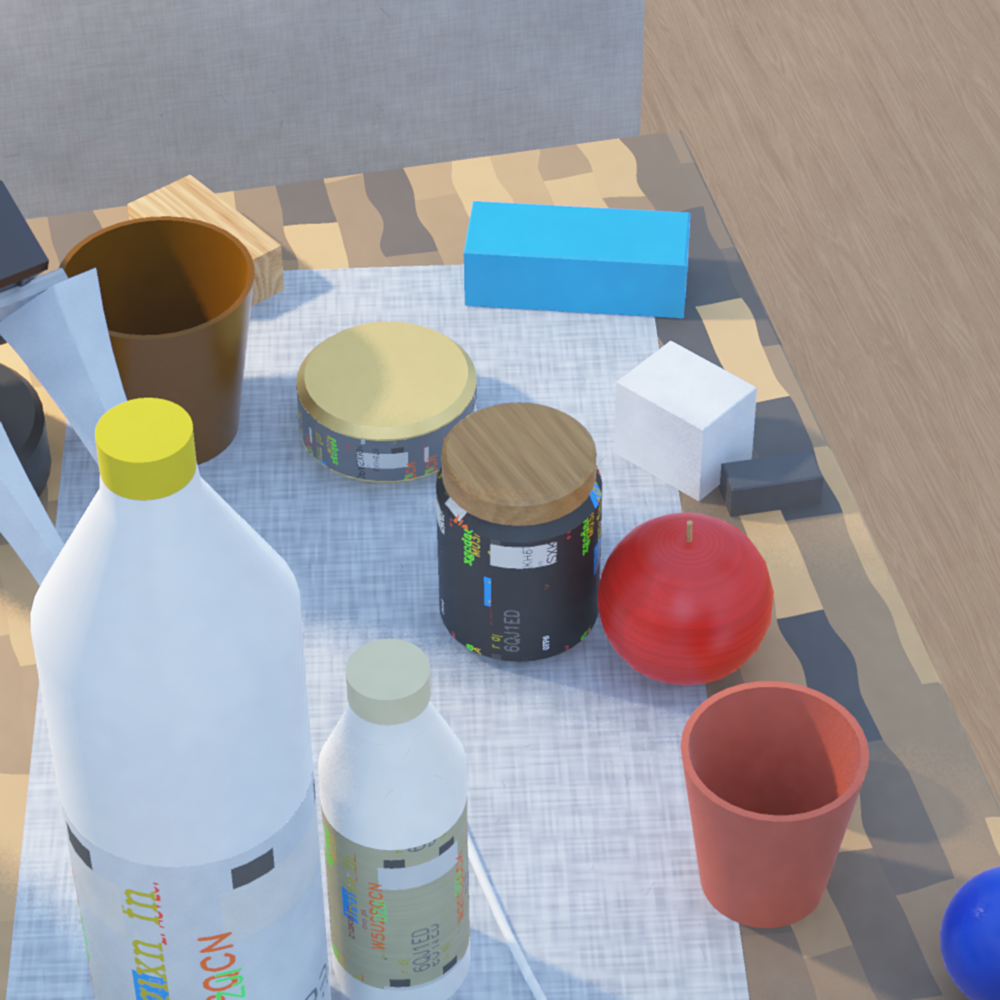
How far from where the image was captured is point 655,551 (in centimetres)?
115.7

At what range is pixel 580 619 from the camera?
47.00 inches

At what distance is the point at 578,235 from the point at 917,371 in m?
1.456

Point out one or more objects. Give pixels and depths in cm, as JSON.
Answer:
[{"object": "block", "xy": [771, 483], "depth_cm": 126.1}, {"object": "cup", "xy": [770, 774], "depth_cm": 111.0}]

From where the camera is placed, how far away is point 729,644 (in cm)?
115.4

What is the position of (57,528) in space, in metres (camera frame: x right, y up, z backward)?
(-0.204, -0.013, -1.267)

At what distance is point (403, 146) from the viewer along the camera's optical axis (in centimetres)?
160.7

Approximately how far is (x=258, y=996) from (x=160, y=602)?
189 mm

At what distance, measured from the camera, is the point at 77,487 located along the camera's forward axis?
1.287 m

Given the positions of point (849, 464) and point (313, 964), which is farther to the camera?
point (849, 464)

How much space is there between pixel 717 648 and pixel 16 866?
0.302 m

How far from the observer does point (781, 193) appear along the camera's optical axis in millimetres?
2995

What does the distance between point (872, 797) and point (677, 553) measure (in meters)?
0.130

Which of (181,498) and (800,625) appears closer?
(181,498)

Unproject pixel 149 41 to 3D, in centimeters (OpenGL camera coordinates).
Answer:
(-19.4, 25.4, -152.2)

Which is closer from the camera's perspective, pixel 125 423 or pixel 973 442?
pixel 125 423

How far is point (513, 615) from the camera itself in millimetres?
1176

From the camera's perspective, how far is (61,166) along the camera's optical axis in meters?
1.564
